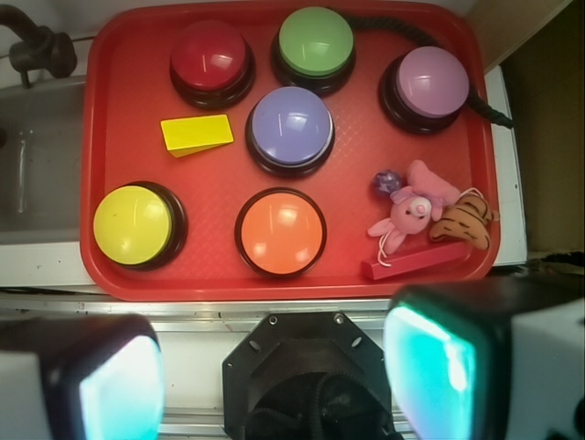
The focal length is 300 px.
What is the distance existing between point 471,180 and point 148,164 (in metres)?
0.330

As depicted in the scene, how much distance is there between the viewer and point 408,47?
31.0 cm

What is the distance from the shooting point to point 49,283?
0.294m

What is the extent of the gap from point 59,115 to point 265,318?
0.304 meters

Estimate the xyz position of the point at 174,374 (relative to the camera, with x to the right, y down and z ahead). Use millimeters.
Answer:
(-100, 145, 285)

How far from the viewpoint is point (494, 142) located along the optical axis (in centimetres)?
30.7

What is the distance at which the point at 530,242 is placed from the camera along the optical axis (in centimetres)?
30.0

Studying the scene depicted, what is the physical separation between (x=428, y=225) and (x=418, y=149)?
0.078 meters

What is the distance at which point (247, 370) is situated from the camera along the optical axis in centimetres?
27.0

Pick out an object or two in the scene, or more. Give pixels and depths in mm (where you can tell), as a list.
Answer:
- red bar (417, 263): 278 mm
- ball (386, 181): 275 mm
- dark rope (431, 41)
- plush (409, 211): 274 mm

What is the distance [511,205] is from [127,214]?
1.251ft

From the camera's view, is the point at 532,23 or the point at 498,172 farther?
the point at 498,172

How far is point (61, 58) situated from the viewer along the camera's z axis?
0.296 m

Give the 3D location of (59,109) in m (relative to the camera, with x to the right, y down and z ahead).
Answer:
(-0.237, -0.124, 0.309)

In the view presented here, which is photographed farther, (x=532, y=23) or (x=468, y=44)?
(x=468, y=44)

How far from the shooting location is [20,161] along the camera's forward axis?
305mm

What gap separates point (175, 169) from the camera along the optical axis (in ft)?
0.982
